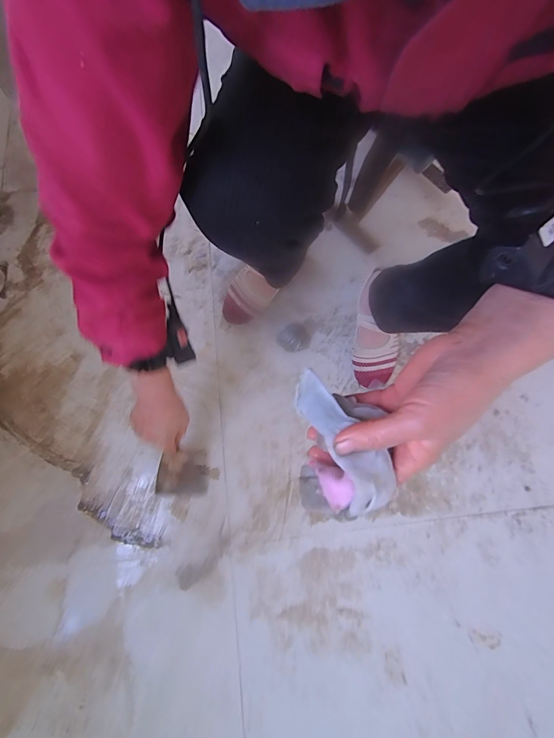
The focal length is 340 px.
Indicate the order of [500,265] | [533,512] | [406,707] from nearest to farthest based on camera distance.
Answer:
[500,265] < [406,707] < [533,512]

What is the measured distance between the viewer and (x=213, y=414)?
63.3 cm

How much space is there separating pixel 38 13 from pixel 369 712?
81.0 centimetres

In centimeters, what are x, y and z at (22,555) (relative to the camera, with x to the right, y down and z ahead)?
(-42.3, 31.0, 55.7)

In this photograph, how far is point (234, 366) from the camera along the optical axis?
658mm

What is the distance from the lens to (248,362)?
0.660m

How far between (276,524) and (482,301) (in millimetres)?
492

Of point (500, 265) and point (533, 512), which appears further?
point (533, 512)

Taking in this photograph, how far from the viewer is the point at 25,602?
21.06 inches

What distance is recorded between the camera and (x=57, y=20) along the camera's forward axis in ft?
0.563

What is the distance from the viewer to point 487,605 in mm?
547

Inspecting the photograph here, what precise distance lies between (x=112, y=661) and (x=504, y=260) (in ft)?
2.386

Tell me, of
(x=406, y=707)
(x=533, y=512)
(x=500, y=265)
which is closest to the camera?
(x=500, y=265)

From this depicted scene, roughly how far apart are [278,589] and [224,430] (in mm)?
278

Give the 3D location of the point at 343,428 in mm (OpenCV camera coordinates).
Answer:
(46, 41, 233)

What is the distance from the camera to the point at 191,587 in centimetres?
55.2

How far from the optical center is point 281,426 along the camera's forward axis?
2.083 ft

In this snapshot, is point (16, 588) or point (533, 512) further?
point (533, 512)

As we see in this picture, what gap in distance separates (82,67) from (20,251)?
25.58 inches

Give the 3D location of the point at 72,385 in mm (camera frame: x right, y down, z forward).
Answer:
(-387, 32, 636)

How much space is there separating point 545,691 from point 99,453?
807mm

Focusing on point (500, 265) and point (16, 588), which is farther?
point (16, 588)

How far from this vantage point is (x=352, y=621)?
1.769ft
